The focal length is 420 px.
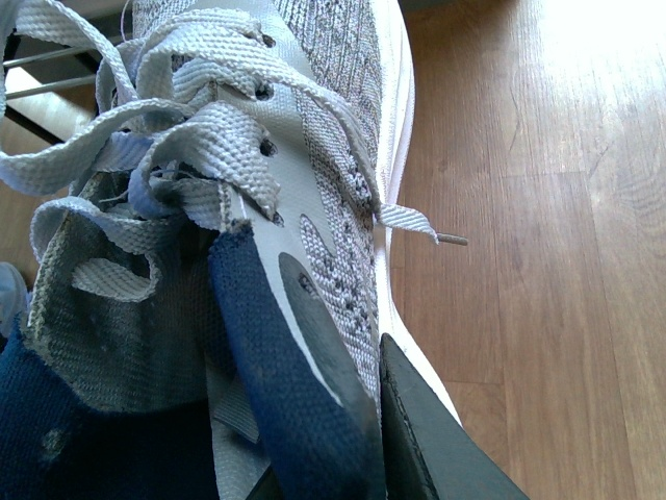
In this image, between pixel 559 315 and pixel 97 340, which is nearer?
pixel 97 340

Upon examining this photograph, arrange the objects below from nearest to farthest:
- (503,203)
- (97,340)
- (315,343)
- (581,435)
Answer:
(315,343) → (97,340) → (581,435) → (503,203)

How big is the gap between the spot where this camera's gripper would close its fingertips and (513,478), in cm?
41.5

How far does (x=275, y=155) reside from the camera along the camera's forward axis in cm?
8.2

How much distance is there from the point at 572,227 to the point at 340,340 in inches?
19.71

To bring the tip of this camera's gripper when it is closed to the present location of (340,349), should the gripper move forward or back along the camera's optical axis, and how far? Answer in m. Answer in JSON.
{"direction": "back", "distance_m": 0.032}

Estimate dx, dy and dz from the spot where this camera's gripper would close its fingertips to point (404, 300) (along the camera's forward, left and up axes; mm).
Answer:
(407, -79, -33)

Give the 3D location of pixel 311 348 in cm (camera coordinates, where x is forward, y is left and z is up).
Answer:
(6.5, 0.3, -1.5)

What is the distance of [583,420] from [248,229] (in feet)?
1.55

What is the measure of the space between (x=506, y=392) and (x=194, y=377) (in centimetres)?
42.3

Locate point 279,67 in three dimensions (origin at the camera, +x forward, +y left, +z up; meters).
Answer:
(0.090, 0.012, 0.041)

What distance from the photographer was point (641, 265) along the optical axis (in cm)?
45.0

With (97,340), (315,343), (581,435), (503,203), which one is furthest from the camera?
(503,203)

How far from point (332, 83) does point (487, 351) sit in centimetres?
42.0

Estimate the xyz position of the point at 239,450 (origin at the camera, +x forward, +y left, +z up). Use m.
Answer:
(0.091, 0.021, -0.043)

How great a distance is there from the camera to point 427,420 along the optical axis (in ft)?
0.23

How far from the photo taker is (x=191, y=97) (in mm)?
87

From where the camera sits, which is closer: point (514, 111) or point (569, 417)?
point (569, 417)

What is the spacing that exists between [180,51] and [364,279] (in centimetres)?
6.1

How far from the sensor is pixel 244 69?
85 millimetres

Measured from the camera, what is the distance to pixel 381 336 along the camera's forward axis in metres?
0.09

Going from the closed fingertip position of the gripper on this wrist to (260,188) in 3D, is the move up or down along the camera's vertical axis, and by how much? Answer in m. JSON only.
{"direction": "up", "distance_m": 0.034}

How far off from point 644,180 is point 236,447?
22.09 inches

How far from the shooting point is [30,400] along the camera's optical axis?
0.267 ft

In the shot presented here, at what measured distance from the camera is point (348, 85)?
0.12 m

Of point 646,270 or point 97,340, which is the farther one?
point 646,270

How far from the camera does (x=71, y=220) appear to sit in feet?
0.28
